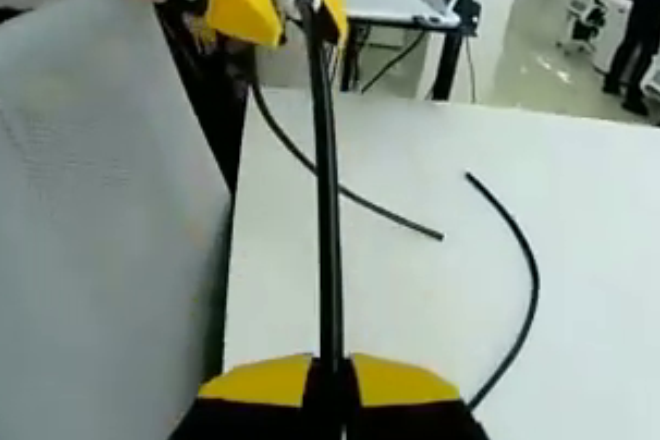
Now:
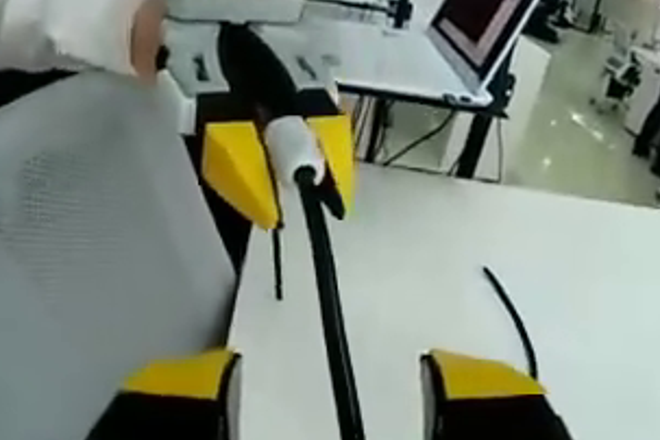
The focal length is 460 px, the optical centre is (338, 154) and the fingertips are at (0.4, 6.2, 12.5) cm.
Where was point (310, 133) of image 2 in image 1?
out of view
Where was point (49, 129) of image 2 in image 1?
[53, 41]
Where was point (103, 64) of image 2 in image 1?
out of view
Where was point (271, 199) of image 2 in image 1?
[274, 17]
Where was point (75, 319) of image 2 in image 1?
[82, 225]
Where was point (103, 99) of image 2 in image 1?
[100, 17]
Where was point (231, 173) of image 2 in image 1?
[238, 1]
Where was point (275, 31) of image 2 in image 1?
out of view
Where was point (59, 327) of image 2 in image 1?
[68, 233]
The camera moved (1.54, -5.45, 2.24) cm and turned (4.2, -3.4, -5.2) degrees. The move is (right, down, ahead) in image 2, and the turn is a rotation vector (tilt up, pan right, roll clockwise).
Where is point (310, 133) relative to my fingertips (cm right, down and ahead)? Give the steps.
In image 1: out of view, so can't triangulate
Depth ≈ 17.6 cm
Right of the camera = (x - centre x) × depth / focal length = (310 - 338) × 17.6 / 460 = -1.1 cm
Down from the camera = (y - centre y) × depth / focal length = (133 - 154) × 17.6 / 460 = -0.8 cm
From the fingertips = (right, down, depth) - fingertips = (-1.1, -0.8, 17.6) - (0.4, 6.2, 12.5) = (-1.5, -7.0, 5.1) cm
Would closing now pinch that exact spot? no
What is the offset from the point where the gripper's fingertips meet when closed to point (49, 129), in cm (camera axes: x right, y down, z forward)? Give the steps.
In image 1: (53, 41)
Lens distortion: too large to triangulate
Depth ≈ 24.2 cm
Right of the camera ≈ -17.8 cm
Down from the camera ≈ -1.5 cm
From the fingertips = (right, down, depth) - fingertips = (-17.8, -1.5, 24.2) - (0.4, 6.2, 12.5) = (-18.2, -7.7, 11.7) cm
Would closing now pinch that exact spot? no
